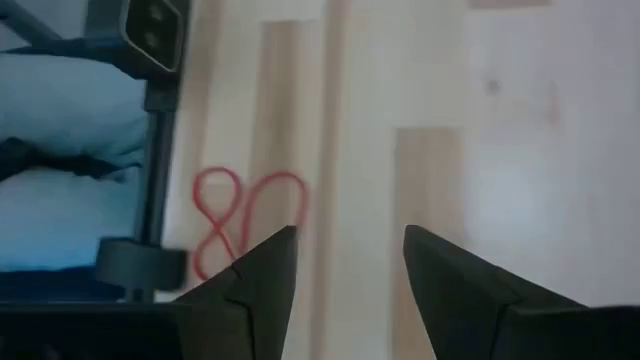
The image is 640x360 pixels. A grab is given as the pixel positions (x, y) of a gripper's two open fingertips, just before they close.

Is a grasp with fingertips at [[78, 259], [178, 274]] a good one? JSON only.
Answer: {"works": false, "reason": "slips"}

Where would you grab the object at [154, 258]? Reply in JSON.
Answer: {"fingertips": [[131, 314], [143, 222]]}

